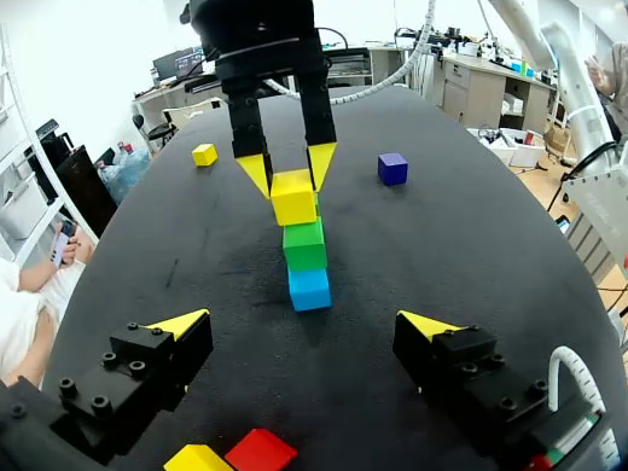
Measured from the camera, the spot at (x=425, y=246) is 242 mm away.
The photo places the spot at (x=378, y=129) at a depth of 442 mm.
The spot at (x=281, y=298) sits 221 mm from the camera.
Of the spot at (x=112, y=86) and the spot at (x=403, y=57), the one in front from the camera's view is the spot at (x=112, y=86).
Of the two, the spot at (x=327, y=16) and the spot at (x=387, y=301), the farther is the spot at (x=327, y=16).
